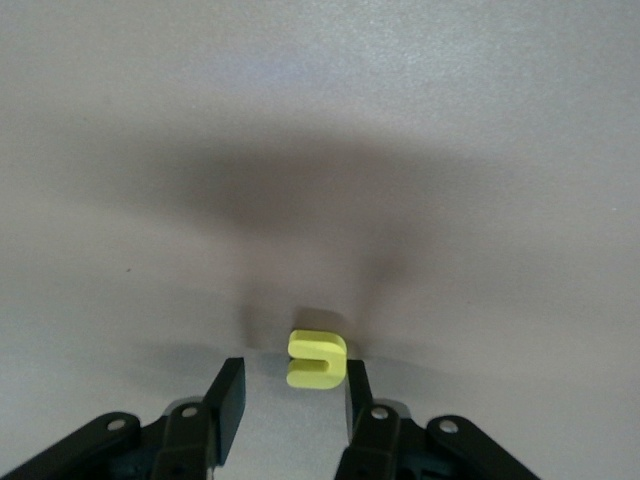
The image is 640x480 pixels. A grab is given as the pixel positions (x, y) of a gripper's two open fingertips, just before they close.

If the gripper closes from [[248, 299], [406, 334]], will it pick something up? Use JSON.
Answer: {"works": false, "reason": "misses"}

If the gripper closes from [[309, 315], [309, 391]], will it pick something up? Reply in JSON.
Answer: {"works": true}

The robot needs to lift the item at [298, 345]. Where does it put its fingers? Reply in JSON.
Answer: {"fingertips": [[263, 348], [369, 364]]}

